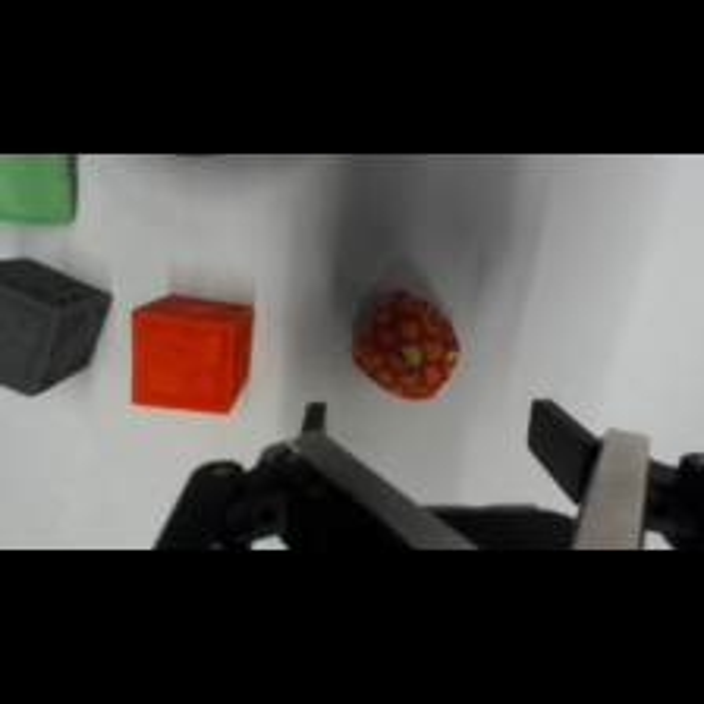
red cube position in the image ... (193, 353)
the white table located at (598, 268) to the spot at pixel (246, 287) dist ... 239 mm
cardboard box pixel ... not in this picture
